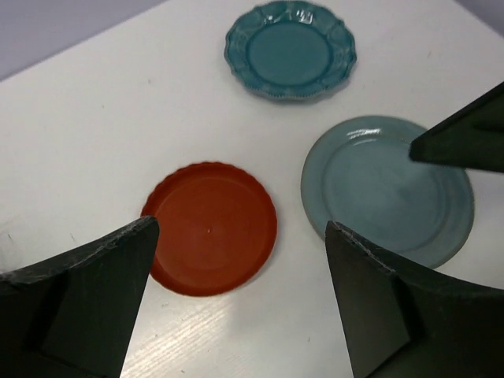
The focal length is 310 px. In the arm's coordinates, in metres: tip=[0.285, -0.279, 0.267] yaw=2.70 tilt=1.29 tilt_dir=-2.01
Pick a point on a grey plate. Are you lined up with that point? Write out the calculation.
Grey plate: at (412, 208)
Going straight down, the gripper lands at: (248, 286)
Error right in the image: about 0.214 m
Error up in the image: about 0.099 m
Image right, in the arm's axes = (cos(yaw), sin(yaw)) = (cos(2.70), sin(2.70)) = (-0.904, 0.427)
Image up, in the arm's axes = (-sin(yaw), cos(yaw)) = (-0.427, -0.904)
Move = error right * image right + error up * image up = 0.214 * (-0.904, 0.427) + 0.099 * (-0.427, -0.904) = (-0.236, 0.002) m
Target = tip + move = (0.285, -0.279) + (-0.236, 0.002) = (0.049, -0.277) m
Length of the move = sqrt((-0.236)^2 + 0.002^2) = 0.236 m
Lined up (within 0.02 m)? 0.236 >= 0.02, so no
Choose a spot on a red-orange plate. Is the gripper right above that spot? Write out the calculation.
Red-orange plate: at (216, 214)
Going straight down, the gripper lands at: (248, 286)
Error right in the image: about -0.044 m
Error up in the image: about 0.091 m
Image right, in the arm's axes = (cos(yaw), sin(yaw)) = (cos(2.70), sin(2.70)) = (-0.904, 0.427)
Image up, in the arm's axes = (-sin(yaw), cos(yaw)) = (-0.427, -0.904)
Move = error right * image right + error up * image up = -0.044 * (-0.904, 0.427) + 0.091 * (-0.427, -0.904) = (0.001, -0.101) m
Target = tip + move = (0.285, -0.279) + (0.001, -0.101) = (0.286, -0.380) m
Length of the move = sqrt(0.001^2 + (-0.101)^2) = 0.101 m
Lined up (within 0.02 m)? 0.101 >= 0.02, so no
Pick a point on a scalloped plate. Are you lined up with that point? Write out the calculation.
Scalloped plate: at (291, 50)
Going straight down, the gripper lands at: (248, 286)
Error right in the image: about 0.065 m
Error up in the image: about 0.367 m
Image right, in the arm's axes = (cos(yaw), sin(yaw)) = (cos(2.70), sin(2.70)) = (-0.904, 0.427)
Image up, in the arm's axes = (-sin(yaw), cos(yaw)) = (-0.427, -0.904)
Move = error right * image right + error up * image up = 0.065 * (-0.904, 0.427) + 0.367 * (-0.427, -0.904) = (-0.215, -0.304) m
Target = tip + move = (0.285, -0.279) + (-0.215, -0.304) = (0.070, -0.583) m
Length of the move = sqrt((-0.215)^2 + (-0.304)^2) = 0.372 m
Lined up (within 0.02 m)? 0.372 >= 0.02, so no
